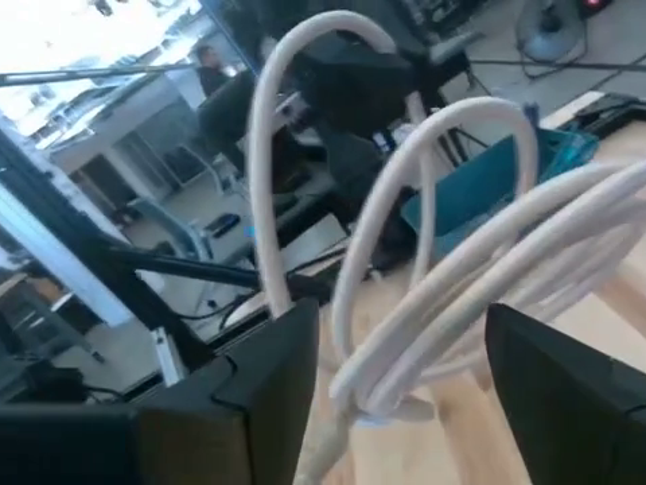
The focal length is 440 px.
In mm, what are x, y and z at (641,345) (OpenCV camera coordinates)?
(241, 78, 306)

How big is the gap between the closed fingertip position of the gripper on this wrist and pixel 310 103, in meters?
0.163

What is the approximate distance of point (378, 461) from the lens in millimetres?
368

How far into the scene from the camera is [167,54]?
4083 millimetres

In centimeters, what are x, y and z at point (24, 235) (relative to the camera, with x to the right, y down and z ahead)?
(-236.9, -5.8, 370.7)

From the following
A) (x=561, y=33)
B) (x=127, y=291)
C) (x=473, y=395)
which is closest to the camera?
(x=473, y=395)

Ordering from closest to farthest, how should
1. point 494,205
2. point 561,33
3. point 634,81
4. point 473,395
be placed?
point 473,395 → point 494,205 → point 634,81 → point 561,33

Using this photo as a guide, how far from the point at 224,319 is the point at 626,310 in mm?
642

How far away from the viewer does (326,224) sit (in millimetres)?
920

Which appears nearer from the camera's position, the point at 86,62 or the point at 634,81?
the point at 634,81

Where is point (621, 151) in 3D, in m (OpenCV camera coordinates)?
(0.377, -0.115, 0.518)

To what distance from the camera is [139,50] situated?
13.188 feet

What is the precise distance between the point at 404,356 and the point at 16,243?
14.414 feet

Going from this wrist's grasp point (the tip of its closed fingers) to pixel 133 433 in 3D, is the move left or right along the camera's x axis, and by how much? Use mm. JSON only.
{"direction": "left", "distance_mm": 36}

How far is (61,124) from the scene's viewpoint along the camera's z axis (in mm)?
3928

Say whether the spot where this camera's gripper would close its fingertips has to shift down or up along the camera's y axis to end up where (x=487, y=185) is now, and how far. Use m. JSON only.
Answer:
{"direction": "up", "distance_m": 0.096}

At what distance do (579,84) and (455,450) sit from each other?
3.519m

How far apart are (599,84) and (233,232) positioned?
3.015 meters

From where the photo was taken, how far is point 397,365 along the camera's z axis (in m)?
0.110

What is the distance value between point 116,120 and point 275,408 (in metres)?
4.512

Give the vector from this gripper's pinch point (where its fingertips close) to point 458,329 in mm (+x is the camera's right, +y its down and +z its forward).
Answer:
(13, 2, 0)

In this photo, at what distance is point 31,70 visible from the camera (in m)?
3.818

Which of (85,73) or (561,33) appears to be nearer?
(561,33)

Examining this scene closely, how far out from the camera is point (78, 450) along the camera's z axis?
0.124 ft

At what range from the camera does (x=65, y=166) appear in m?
3.970

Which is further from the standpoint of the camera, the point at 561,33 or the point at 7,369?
the point at 561,33

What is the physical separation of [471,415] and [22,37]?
460.3 centimetres
